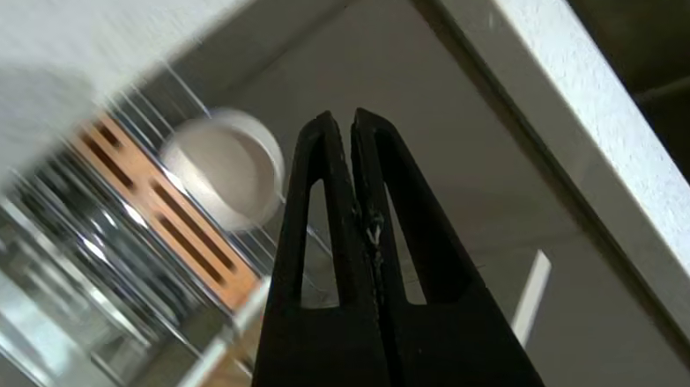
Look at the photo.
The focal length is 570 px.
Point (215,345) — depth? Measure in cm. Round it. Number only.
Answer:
53
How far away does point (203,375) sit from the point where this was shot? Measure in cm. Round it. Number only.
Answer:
51
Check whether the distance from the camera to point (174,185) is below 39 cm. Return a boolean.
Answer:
false
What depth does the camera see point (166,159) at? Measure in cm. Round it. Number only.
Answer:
56
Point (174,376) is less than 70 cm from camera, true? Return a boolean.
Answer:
true
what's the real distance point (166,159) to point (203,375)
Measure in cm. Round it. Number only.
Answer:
21
